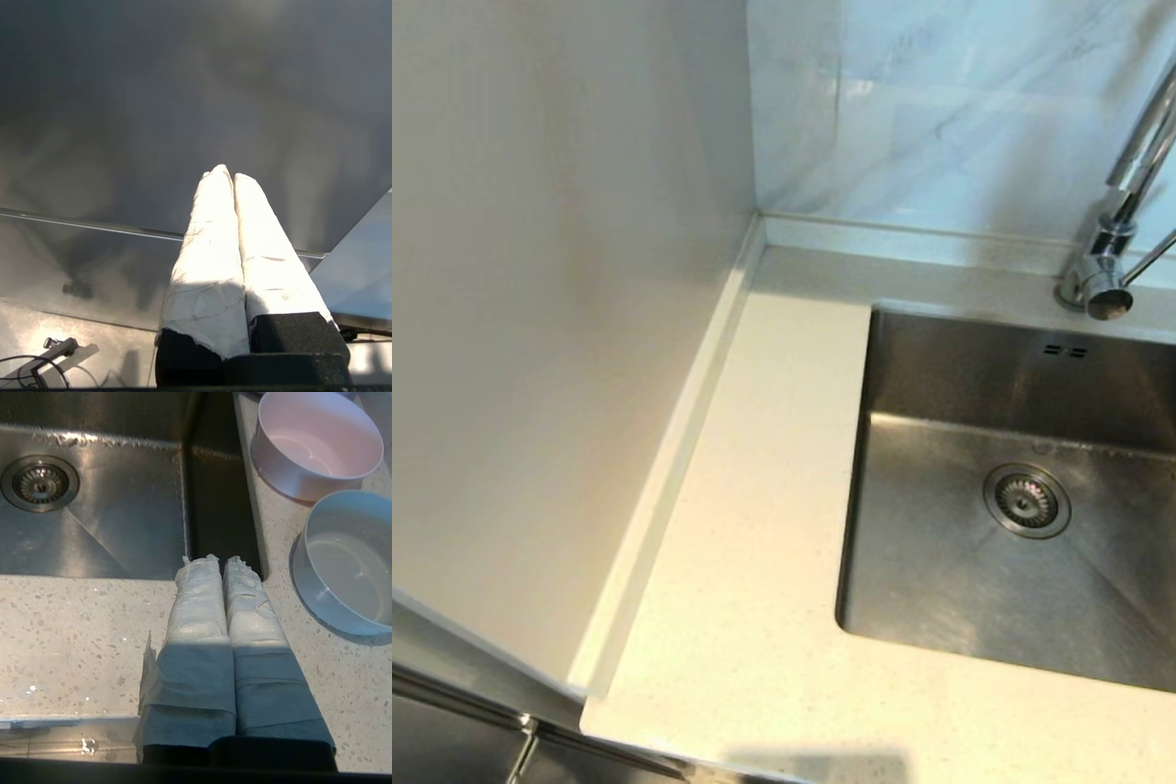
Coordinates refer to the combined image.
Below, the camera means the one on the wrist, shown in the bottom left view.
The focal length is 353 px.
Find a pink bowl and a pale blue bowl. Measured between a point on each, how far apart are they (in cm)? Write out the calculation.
Pink bowl: at (317, 444), depth ≈ 36.6 cm
Pale blue bowl: at (374, 564), depth ≈ 30.6 cm
Difference in the image plane ≈ 13.3 cm
Depth difference = 36.6 − 30.6 = 6.0 cm
Distance = √(difference in the image plane² + depth difference²) = √(13.3² + 6.0²) = 14.6 cm
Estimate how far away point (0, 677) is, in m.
0.215
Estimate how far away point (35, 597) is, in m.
0.242
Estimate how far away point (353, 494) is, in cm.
27.7
